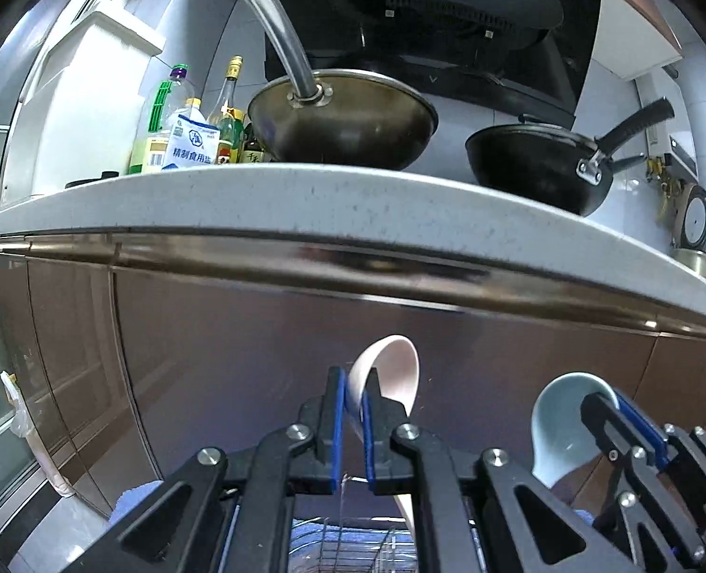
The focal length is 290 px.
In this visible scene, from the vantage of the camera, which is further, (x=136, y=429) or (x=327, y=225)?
(x=136, y=429)

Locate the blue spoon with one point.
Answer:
[558,429]

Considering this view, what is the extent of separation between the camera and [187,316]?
0.651ft

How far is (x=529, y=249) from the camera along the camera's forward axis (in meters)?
0.17

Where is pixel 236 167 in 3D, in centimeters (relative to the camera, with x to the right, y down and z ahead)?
(-7.6, -7.8, 16.7)

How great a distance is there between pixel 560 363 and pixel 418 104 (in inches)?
14.29

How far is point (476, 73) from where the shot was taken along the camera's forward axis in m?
0.55

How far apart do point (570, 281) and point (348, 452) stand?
22.5cm

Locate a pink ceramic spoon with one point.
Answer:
(395, 368)

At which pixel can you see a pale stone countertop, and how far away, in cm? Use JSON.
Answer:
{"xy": [358, 203], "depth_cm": 16.8}

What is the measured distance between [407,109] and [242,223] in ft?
1.00

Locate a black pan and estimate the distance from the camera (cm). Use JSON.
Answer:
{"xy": [537, 165], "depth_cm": 36.5}

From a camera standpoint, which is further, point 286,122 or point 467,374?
point 286,122

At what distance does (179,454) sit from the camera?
23.5 centimetres

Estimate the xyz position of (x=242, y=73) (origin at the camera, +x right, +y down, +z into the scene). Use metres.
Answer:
(-0.334, -0.652, 0.658)

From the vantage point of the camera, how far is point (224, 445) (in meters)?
0.22

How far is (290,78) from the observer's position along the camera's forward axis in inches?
10.79

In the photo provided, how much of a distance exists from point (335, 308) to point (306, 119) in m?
0.29

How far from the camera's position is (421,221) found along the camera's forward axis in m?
0.17

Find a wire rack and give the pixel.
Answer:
(348, 542)

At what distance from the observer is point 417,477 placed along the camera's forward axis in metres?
0.06

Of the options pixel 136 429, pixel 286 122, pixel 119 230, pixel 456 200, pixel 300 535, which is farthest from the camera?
pixel 286 122

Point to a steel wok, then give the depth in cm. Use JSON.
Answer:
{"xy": [344, 123], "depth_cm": 34.7}
